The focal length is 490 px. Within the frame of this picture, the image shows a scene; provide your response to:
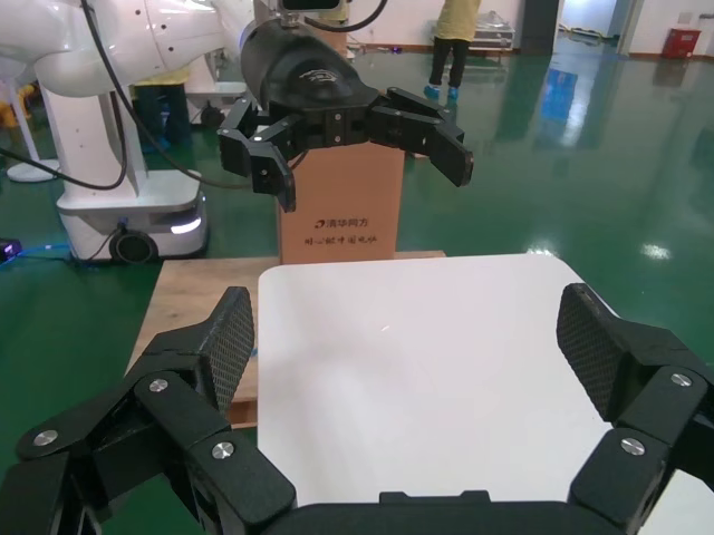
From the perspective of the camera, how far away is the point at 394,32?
5404mm

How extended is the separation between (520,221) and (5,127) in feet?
12.506

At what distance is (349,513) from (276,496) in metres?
0.012

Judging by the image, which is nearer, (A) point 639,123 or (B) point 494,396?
(B) point 494,396

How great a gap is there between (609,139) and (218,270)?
121.59 inches

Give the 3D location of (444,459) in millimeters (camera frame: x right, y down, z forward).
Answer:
(101, 222, 553)

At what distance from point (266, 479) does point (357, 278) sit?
787 millimetres

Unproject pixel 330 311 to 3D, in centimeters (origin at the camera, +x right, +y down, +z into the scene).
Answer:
(-4.1, 7.1, 78.4)

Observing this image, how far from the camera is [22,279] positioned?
230.9 cm

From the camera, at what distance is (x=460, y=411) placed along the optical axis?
0.609 m

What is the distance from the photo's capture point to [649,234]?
242.8 cm

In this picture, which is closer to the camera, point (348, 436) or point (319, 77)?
point (319, 77)

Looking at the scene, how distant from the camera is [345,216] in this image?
1725 mm

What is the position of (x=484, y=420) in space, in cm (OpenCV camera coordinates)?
(16.0, 19.1, 59.7)

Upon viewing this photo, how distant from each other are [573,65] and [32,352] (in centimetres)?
617.7

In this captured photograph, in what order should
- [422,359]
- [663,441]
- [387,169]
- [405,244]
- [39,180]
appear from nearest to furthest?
[663,441]
[422,359]
[387,169]
[405,244]
[39,180]

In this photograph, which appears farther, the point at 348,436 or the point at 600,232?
the point at 600,232

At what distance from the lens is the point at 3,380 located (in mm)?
1756

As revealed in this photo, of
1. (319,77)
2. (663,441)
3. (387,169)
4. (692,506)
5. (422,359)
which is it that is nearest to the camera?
(663,441)

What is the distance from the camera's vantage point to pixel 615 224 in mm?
2525

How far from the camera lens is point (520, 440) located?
570 mm

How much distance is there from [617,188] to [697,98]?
8.504ft

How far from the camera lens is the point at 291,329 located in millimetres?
752
